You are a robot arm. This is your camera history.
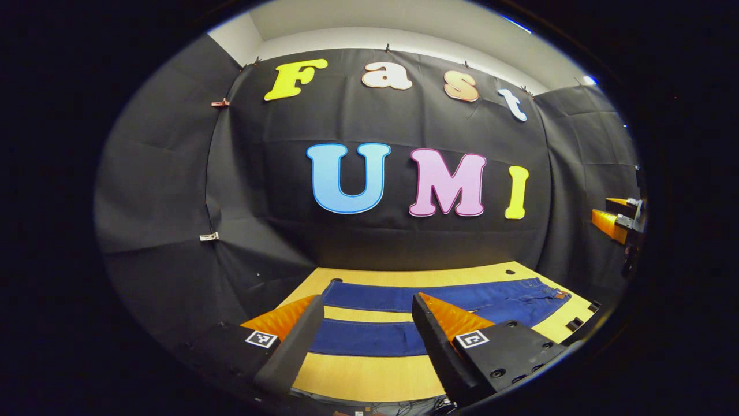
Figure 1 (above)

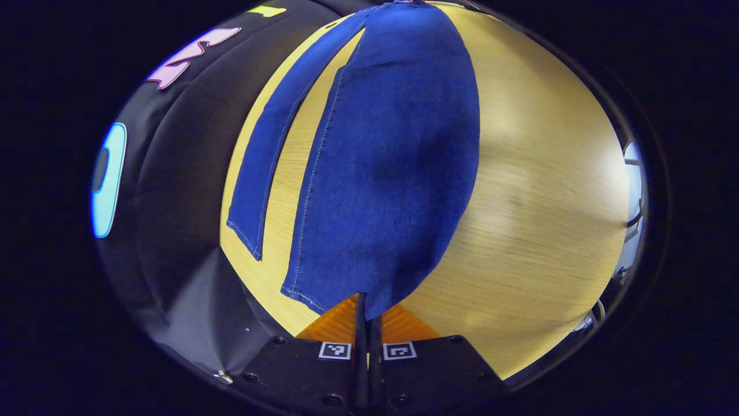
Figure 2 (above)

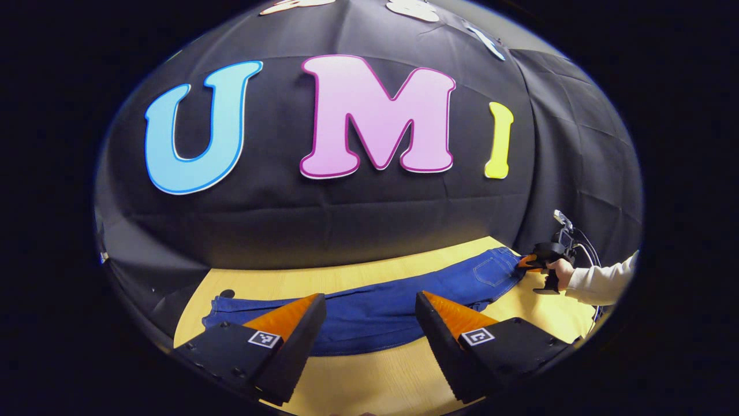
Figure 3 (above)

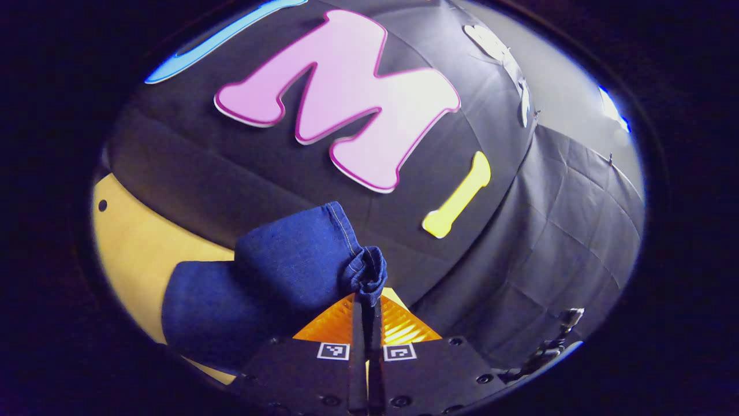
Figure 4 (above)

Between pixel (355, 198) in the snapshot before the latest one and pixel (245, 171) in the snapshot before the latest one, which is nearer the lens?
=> Measured from the camera, the closer of pixel (245, 171) in the snapshot before the latest one and pixel (355, 198) in the snapshot before the latest one is pixel (245, 171) in the snapshot before the latest one.
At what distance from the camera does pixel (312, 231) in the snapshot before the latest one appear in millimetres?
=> The distance from the camera to pixel (312, 231) in the snapshot before the latest one is 411 millimetres.
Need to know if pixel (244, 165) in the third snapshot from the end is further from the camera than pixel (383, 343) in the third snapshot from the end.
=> yes
